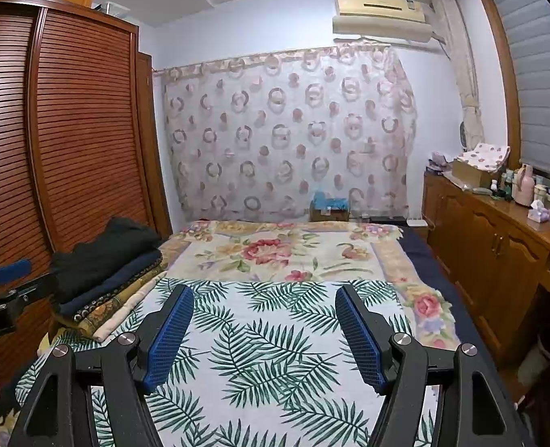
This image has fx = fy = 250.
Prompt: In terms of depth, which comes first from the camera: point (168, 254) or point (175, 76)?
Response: point (168, 254)

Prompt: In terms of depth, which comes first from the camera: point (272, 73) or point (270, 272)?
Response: point (270, 272)

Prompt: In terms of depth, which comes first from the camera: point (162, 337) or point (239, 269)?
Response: point (162, 337)

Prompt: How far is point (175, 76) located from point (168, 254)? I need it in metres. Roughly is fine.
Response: ~1.7 m

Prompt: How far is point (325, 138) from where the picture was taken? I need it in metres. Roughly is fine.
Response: Depth: 1.9 m.

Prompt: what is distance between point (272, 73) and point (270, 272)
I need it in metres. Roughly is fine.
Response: About 1.6 m apart.

